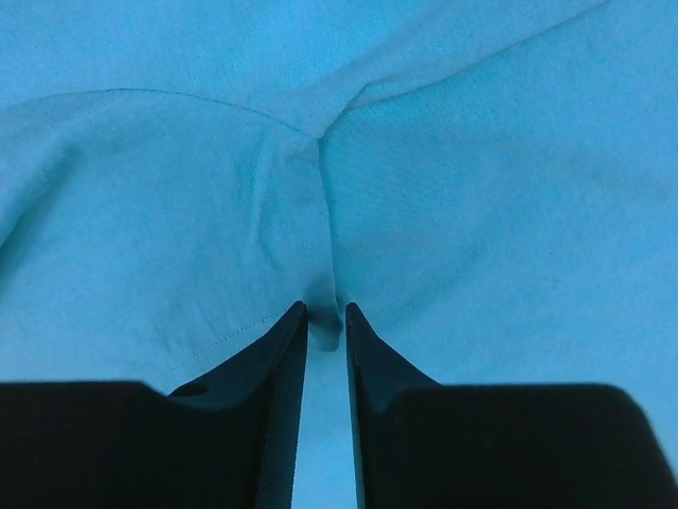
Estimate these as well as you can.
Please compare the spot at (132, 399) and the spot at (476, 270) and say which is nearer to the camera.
spot at (132, 399)
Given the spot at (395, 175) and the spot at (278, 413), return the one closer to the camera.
spot at (278, 413)
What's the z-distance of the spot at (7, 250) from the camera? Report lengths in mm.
150
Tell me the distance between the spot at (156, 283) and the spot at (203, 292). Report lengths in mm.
18
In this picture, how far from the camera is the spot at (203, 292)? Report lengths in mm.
157
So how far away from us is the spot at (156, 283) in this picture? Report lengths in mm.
155
